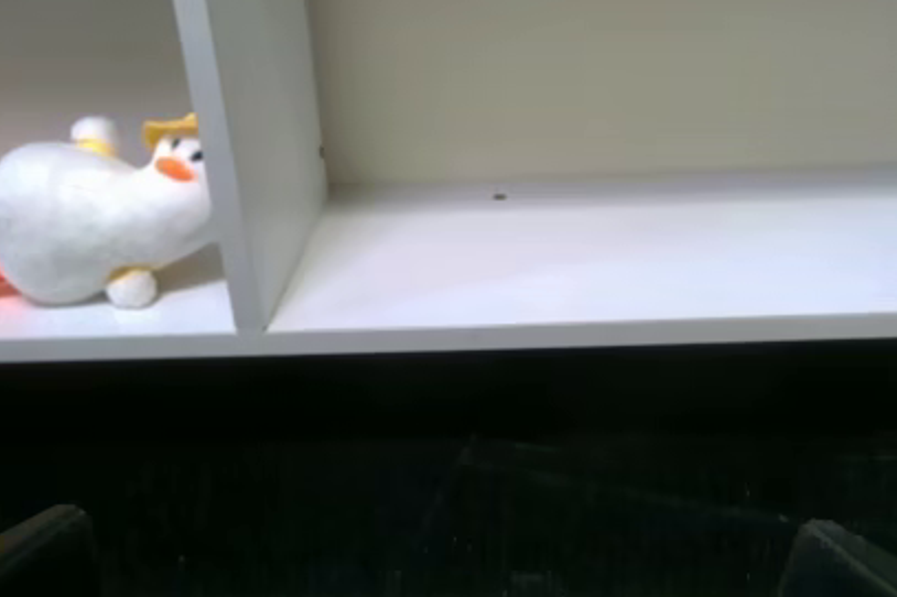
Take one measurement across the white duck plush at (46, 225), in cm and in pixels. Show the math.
Physical size ~ 7.4 cm
Opposite edges: (43, 143), (49, 302)
Size in pixels = sqrt((49 - 43)**2 + (302 - 143)**2) = 159 px
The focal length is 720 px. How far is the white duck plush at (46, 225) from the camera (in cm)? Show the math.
Distance = focal length * physical size / size in pixels = 720 * 7.4 / 159 = 33.5 cm
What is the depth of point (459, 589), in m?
0.31
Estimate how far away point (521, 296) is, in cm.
33.5
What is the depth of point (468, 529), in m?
0.34
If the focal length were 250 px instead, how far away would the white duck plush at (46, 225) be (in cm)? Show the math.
Distance = focal length * physical size / size in pixels = 250 * 7.4 / 159 = 11.6 cm
